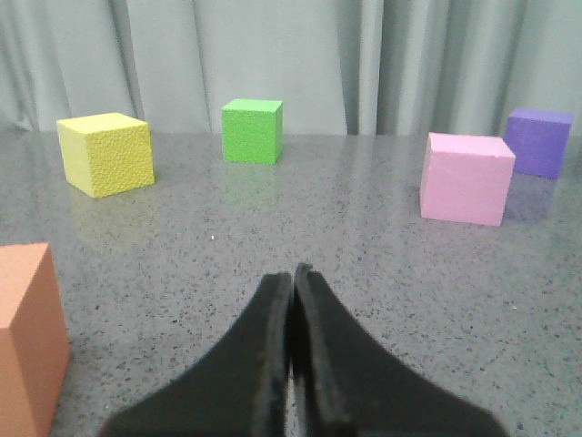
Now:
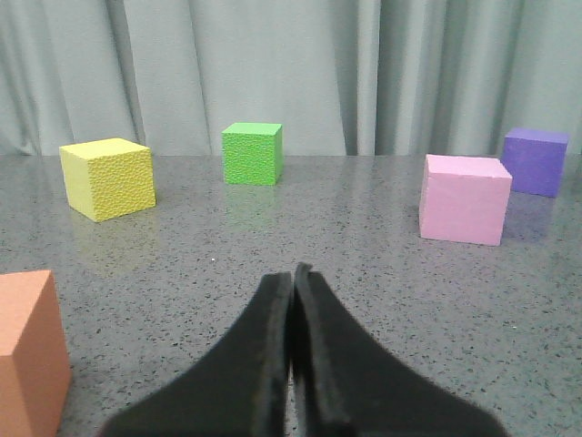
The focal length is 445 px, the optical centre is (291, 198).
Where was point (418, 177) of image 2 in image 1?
[419, 158]
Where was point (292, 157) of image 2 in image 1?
[292, 136]
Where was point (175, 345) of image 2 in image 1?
[175, 322]
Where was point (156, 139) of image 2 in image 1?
[155, 115]
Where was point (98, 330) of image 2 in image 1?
[97, 307]
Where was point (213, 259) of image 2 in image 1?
[212, 237]
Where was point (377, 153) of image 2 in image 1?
[379, 133]
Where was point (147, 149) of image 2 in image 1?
[146, 125]
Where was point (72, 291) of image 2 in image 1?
[70, 267]
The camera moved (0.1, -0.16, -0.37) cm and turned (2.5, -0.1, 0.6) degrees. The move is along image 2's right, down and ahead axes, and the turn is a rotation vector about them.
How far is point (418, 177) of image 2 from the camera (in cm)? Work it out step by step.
Same point in image 1: (419, 158)
Lens distortion: small
Corrected for the turn = (419, 158) rotated by (-2.5, 0.1, -0.6) degrees = (419, 176)
Disparity in x = 419 − 418 = 1 px, too small to triangulate
Estimated depth ≈ 54.8 cm
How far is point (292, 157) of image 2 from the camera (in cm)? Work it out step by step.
Same point in image 1: (292, 136)
Lens distortion: small
Corrected for the turn = (292, 136) rotated by (-2.5, 0.1, -0.6) degrees = (292, 156)
Disparity in y = 156 − 157 = -1 px, too small to triangulate
Estimated depth ≈ 63.4 cm
